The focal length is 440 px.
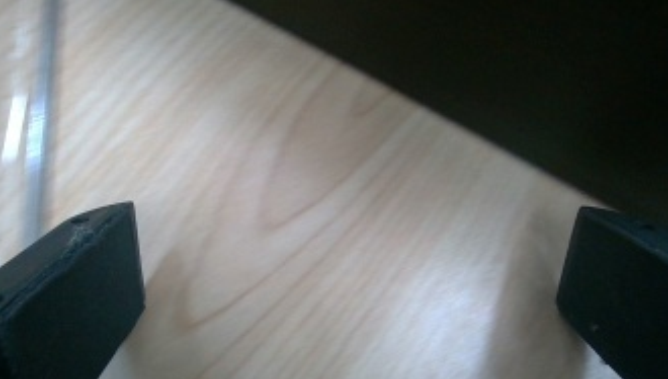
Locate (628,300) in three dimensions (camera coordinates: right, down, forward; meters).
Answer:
(0.048, 0.018, 0.073)

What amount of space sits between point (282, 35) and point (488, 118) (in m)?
0.06

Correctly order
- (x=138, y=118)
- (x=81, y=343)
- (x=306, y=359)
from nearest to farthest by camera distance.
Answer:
1. (x=81, y=343)
2. (x=306, y=359)
3. (x=138, y=118)

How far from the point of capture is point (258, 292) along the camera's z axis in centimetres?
9.5

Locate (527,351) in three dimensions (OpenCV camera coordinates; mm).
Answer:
(40, 34, 92)

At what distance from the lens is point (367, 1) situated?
0.10 m

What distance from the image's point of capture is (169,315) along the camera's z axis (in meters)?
0.09

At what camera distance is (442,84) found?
10.8 centimetres

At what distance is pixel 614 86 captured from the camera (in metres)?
0.08

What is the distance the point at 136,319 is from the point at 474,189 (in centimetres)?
8.2

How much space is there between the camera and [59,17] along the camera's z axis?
0.13 metres

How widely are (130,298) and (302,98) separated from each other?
0.07 meters

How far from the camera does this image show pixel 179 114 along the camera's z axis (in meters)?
0.12

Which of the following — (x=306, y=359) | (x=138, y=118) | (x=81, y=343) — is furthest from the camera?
(x=138, y=118)

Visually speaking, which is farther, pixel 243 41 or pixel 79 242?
pixel 243 41

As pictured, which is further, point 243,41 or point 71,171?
point 243,41

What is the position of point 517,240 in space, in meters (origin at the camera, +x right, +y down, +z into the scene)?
(0.042, 0.012, 0.104)

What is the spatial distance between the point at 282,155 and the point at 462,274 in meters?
0.05

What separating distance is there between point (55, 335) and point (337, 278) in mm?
56

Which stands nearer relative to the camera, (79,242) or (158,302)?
(79,242)

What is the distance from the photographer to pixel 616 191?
0.334 feet

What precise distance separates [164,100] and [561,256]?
0.11 m

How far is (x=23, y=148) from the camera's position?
0.11 meters
